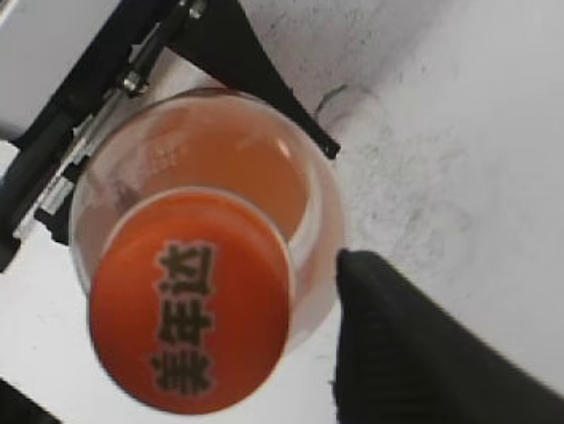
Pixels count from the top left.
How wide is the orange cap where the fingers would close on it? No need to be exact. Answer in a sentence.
Edge to edge, the orange cap spans 3 cm.
